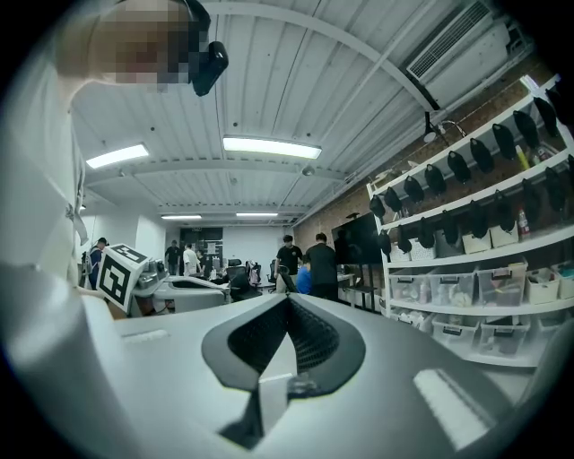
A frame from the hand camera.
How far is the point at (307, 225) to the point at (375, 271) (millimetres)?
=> 3035 millimetres
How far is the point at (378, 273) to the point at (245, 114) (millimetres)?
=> 3066 millimetres
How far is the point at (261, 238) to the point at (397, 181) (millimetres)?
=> 4682 millimetres
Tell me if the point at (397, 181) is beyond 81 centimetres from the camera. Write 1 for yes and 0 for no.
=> 1
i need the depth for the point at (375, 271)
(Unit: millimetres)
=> 2070 millimetres
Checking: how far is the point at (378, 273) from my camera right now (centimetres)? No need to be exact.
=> 200 centimetres
